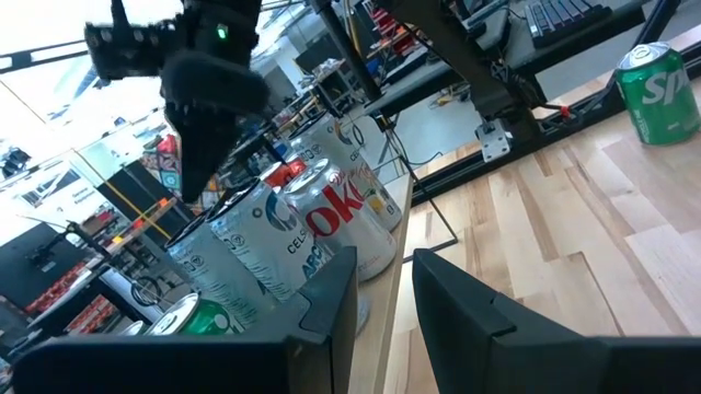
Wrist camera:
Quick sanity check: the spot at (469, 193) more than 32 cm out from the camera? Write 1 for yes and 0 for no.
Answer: 1
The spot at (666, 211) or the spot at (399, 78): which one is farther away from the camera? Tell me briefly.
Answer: Looks like the spot at (399, 78).
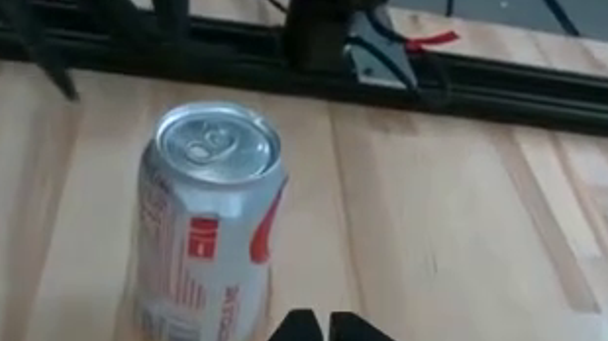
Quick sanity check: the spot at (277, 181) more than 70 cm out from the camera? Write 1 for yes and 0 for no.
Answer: 0
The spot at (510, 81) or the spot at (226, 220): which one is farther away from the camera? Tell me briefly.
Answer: Looks like the spot at (510, 81).
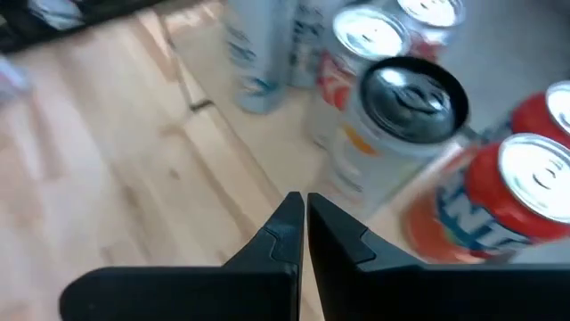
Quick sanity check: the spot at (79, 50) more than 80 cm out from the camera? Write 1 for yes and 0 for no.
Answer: 0
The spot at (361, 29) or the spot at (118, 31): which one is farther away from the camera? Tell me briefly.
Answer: Looks like the spot at (118, 31).
